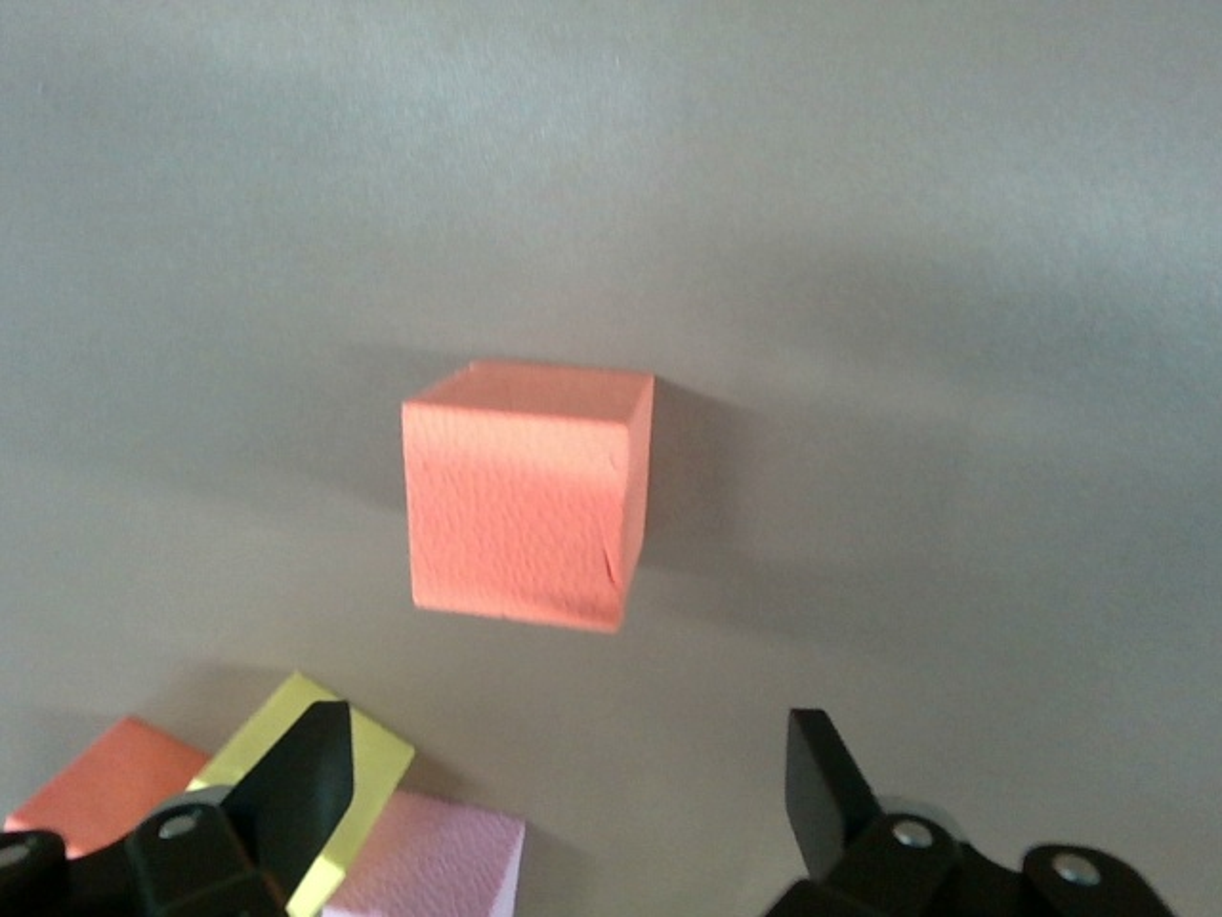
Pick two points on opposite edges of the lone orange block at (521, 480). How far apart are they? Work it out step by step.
Actual size ≈ 8.1 cm
Endpoints: (510, 620), (532, 363)
Size in the image = √((532 - 510)² + (620 - 363)²) = 258 px
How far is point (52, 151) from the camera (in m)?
0.243
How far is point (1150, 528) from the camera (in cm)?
23.4
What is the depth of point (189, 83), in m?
0.229
